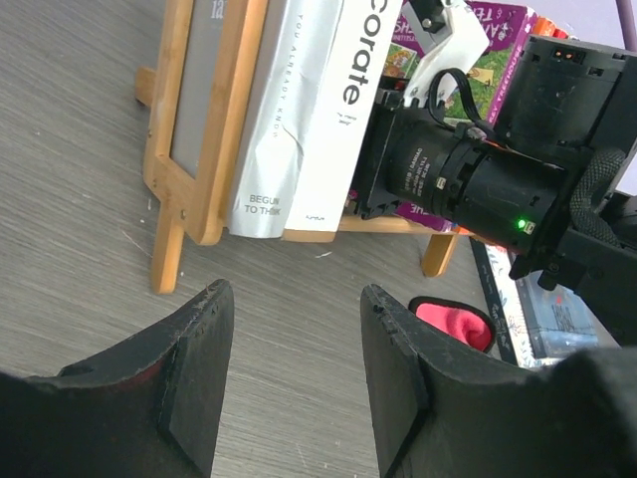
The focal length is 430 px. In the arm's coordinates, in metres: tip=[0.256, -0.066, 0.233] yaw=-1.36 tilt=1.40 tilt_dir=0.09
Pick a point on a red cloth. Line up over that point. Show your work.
Red cloth: at (453, 321)
Where the gripper would land: (127, 384)
Offset right in the image ≈ 0.363 m
Offset up in the image ≈ 0.104 m
Image right, in the arm's axes = (cos(yaw), sin(yaw)) = (cos(-1.36), sin(-1.36)) = (0.209, -0.978)
Image up, in the arm's axes = (-sin(yaw), cos(yaw)) = (0.978, 0.209)
Move = offset right × image right + offset up × image up = 0.363 × (0.209, -0.978) + 0.104 × (0.978, 0.209) = (0.178, -0.333) m
New position = tip + move = (0.256, -0.066) + (0.178, -0.333) = (0.434, -0.399) m
Length of the move = √(0.178² + (-0.333)²) = 0.378 m
Lined up before moving (within 0.02 m)? 0.378 ≥ 0.02, so no
